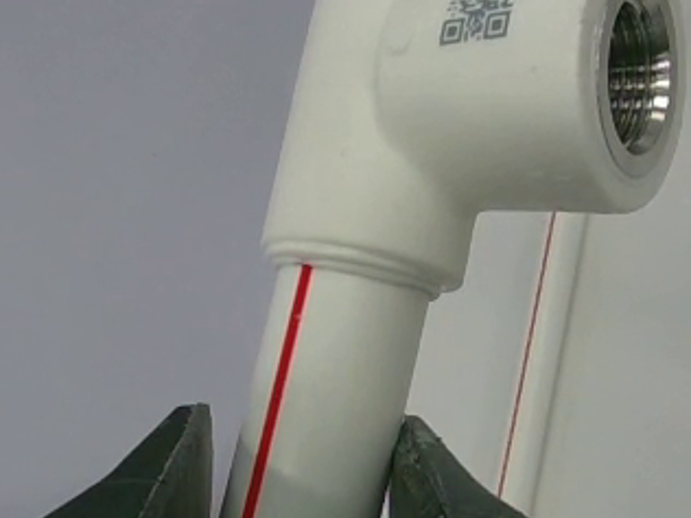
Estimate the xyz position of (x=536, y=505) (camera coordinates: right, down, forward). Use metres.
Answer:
(0.116, 0.151, 0.517)

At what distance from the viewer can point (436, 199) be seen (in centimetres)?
13.2

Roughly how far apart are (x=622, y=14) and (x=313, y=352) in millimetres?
67

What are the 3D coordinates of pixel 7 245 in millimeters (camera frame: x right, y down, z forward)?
(-215, -8, 533)

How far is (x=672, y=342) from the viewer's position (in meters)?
0.49

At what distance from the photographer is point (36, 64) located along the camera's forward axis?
0.52 m

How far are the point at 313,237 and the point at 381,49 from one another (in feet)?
0.10

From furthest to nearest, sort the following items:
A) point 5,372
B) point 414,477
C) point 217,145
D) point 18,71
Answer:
point 217,145, point 5,372, point 18,71, point 414,477

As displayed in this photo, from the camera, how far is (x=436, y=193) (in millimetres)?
132

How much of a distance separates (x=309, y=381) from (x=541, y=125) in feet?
0.17

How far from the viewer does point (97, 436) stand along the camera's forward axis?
24.14 inches

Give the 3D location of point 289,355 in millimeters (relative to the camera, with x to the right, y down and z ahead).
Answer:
(-9, 15, 133)

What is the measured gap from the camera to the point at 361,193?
0.13 meters

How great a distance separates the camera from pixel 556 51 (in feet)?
0.38

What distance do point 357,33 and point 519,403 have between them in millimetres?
441

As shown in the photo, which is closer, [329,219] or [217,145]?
[329,219]

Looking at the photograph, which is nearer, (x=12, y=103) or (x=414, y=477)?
(x=414, y=477)

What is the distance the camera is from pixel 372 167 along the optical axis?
0.13m

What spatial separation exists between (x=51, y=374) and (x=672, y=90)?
51.9cm

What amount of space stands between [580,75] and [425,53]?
0.02 meters

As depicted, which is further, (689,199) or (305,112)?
(689,199)

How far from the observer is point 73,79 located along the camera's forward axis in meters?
0.54

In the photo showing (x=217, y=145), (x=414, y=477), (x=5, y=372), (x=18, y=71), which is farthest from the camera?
(x=217, y=145)
